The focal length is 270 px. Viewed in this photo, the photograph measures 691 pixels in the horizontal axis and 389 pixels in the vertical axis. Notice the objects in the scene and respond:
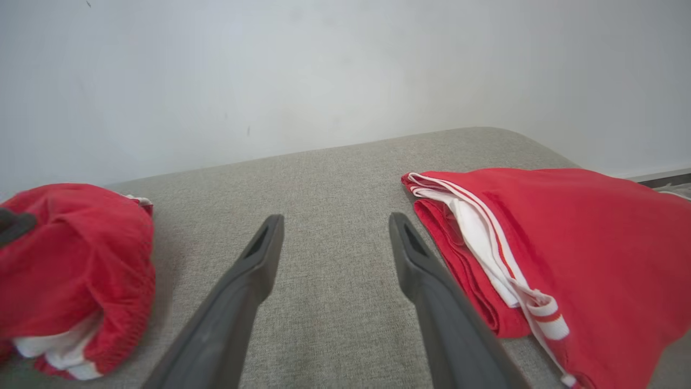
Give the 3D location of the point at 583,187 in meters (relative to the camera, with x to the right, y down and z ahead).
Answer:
(0.187, -0.005, 0.201)

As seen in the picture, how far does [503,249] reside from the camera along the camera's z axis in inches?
6.60

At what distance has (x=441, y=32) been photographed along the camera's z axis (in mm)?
462

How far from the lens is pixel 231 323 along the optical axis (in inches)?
2.55

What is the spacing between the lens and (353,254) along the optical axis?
0.664 feet

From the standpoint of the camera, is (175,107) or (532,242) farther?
(175,107)

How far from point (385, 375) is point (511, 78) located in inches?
23.05

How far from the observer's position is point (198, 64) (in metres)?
0.452

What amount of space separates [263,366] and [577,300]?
0.175 meters

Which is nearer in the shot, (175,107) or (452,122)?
(175,107)

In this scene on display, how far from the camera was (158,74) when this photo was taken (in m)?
0.452

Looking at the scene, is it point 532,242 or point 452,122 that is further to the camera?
point 452,122

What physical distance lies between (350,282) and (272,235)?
0.105 m

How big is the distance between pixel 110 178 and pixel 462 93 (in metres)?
0.738

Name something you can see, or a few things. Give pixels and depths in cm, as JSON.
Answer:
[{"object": "garment", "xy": [76, 243], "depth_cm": 14.8}]

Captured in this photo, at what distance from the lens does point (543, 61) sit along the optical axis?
502 mm

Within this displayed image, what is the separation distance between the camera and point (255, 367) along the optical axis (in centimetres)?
14.6

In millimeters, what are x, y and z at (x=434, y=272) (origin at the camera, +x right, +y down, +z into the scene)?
(27, 23, 78)
